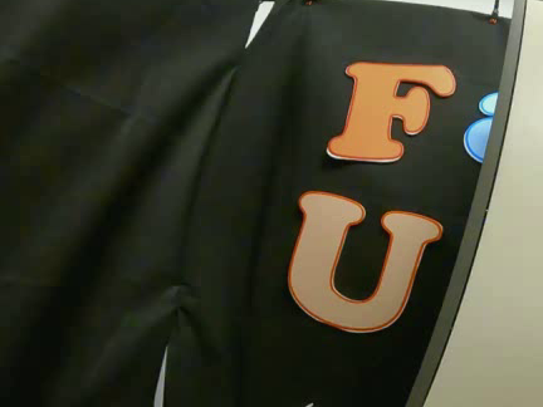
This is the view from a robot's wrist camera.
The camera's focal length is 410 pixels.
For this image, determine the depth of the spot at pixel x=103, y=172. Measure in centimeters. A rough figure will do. 71
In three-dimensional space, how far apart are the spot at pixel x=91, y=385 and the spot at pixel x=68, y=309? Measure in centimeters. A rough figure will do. 21
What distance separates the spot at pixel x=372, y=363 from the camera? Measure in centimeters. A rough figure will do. 81
